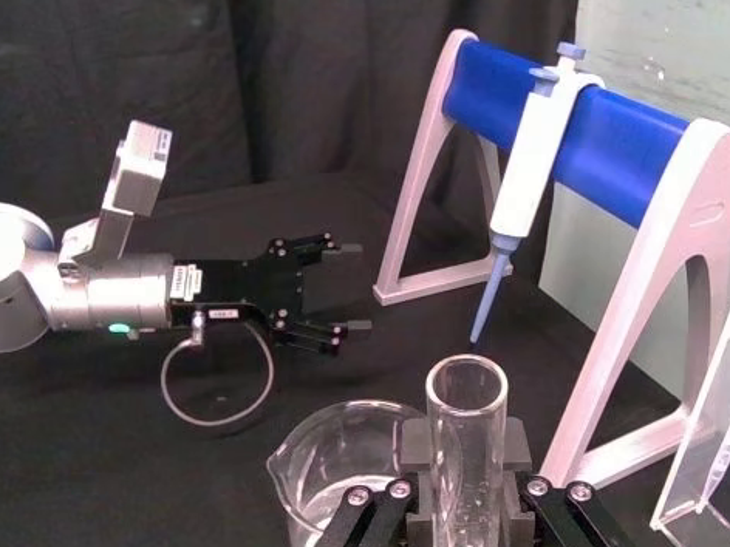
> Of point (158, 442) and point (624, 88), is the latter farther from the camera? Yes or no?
yes
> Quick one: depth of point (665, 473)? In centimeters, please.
45.6cm
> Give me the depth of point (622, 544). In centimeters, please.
11.9cm
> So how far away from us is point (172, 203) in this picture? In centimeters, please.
85.2cm
